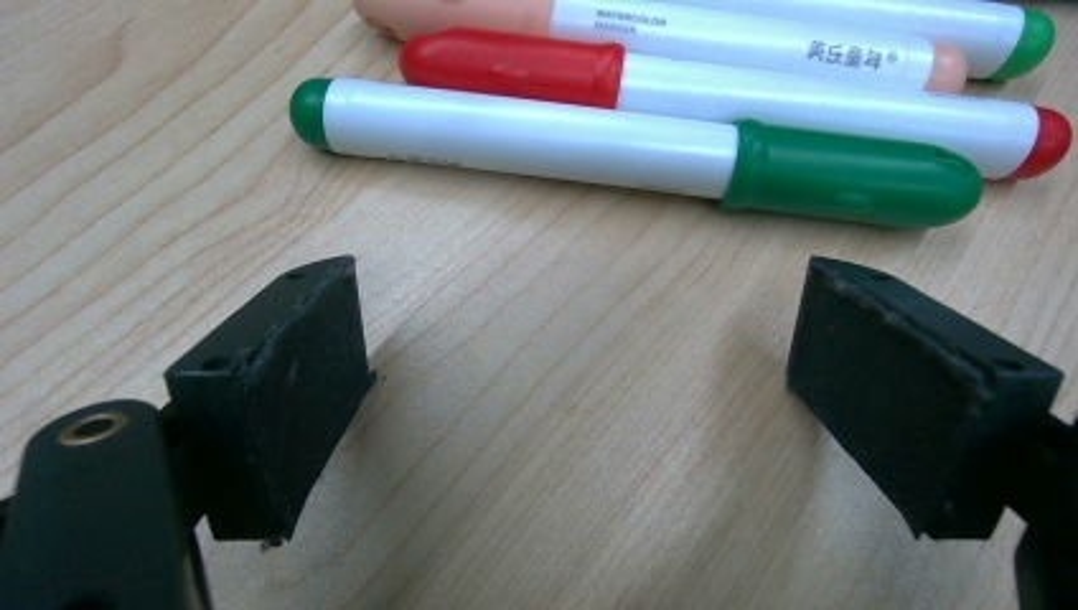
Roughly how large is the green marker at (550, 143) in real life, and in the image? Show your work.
Real span ~ 13.3 cm
Opposite edges: (290, 114), (979, 192)
Span in the image = sqrt((979 - 290)**2 + (192 - 114)**2) = 693 px
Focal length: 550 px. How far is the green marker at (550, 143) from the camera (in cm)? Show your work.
Depth = focal length * real span / span in the image = 550 * 13.3 / 693 = 10.6 cm
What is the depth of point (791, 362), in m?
0.097
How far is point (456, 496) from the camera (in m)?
0.092
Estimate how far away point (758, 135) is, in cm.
10.3
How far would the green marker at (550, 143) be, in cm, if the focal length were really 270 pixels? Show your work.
Depth = focal length * real span / span in the image = 270 * 13.3 / 693 = 5.2 cm
